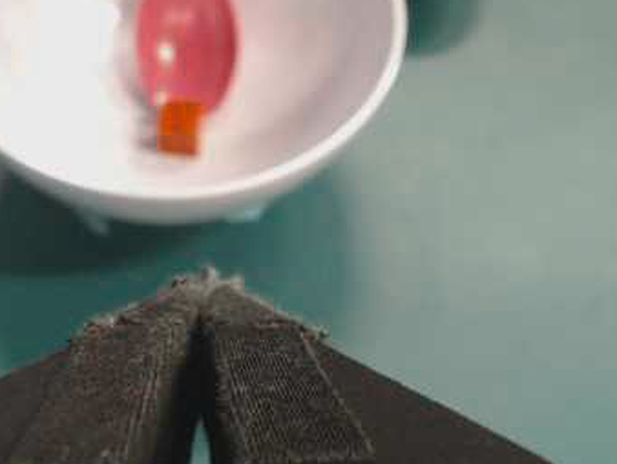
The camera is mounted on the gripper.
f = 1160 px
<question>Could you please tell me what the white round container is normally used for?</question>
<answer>Holding or serving food</answer>
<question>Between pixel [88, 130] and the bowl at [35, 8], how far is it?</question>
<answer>43 mm.</answer>
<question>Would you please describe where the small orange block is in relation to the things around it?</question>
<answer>It is in the white bowl, next to a shiny pink rounded object.</answer>
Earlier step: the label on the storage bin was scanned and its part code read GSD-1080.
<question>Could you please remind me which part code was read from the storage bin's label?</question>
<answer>GSD-1080</answer>
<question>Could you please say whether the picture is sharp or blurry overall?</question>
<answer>Blurry, with soft focus</answer>
